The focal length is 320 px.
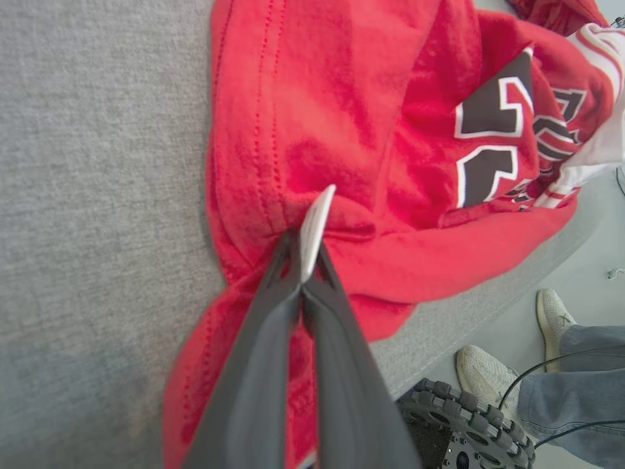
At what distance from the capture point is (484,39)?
14.5 centimetres

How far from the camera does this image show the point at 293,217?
9.8 cm

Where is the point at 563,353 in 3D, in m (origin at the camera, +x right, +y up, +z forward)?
(0.604, -0.287, 0.789)

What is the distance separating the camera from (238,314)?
0.093 meters

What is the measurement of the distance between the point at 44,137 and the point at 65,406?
0.067m

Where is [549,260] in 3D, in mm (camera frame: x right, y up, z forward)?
(203, -23, 282)

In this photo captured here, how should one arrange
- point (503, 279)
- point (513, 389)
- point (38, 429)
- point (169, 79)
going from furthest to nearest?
point (513, 389), point (503, 279), point (169, 79), point (38, 429)

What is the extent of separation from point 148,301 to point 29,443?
40 mm

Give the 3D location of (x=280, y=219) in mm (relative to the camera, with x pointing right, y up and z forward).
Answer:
(-10, 5, 97)

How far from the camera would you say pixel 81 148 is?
78mm

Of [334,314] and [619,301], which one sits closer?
[334,314]

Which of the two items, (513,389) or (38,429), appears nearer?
(38,429)

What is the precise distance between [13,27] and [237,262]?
0.289ft

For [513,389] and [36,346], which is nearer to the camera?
[36,346]

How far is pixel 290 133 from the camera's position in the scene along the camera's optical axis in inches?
3.77

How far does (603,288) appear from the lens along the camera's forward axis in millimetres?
1205

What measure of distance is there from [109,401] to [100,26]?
0.105 metres

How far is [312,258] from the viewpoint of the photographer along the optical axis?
0.085 meters

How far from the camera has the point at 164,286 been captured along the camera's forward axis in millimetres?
87

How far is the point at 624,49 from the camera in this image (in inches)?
6.65

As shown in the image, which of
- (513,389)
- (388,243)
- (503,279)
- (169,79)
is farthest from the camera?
(513,389)

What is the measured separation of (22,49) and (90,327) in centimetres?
7.5

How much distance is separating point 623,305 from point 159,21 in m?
1.798
